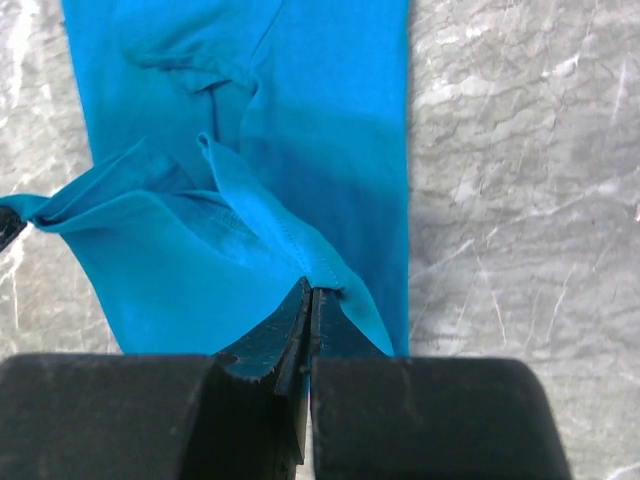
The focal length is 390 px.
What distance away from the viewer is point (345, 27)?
0.211 metres

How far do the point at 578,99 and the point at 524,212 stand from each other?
0.062 meters

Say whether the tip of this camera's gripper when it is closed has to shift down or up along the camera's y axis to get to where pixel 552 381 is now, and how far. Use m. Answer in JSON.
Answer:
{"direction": "down", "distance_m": 0.069}

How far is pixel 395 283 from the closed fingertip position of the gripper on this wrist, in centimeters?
10.4

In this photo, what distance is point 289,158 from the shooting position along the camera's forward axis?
0.783 ft

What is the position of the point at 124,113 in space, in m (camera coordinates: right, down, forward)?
(-0.138, -0.084, 0.264)

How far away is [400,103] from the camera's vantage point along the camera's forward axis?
213 mm

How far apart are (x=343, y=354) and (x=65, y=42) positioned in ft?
1.021

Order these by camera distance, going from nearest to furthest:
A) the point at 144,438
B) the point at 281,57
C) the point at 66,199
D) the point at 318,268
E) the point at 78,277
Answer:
1. the point at 144,438
2. the point at 318,268
3. the point at 66,199
4. the point at 281,57
5. the point at 78,277

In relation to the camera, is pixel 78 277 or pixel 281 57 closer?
pixel 281 57

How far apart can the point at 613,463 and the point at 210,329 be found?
270mm

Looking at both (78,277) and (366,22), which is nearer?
(366,22)

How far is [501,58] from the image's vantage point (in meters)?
0.202

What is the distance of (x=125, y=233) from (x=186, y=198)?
0.051 meters

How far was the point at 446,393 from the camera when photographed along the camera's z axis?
3.2 cm

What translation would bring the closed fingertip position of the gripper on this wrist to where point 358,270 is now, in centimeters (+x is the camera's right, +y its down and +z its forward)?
(2.4, 0.2, 9.5)

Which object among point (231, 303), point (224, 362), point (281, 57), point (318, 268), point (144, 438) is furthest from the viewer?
point (231, 303)

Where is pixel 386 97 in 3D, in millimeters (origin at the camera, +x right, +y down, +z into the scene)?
(32, -77, 214)

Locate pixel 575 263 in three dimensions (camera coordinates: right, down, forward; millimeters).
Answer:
(137, 14, 216)

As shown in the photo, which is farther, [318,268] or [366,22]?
[366,22]

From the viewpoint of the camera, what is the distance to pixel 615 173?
0.200m

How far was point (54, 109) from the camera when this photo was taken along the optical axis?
287 mm

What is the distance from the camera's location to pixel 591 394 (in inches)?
9.12

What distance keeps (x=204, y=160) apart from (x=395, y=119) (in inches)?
4.88

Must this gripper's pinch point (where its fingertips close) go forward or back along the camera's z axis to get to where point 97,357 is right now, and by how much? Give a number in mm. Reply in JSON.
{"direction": "back", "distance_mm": 115}

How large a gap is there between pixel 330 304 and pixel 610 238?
18.0 cm

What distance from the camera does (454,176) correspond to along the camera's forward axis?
0.730 ft
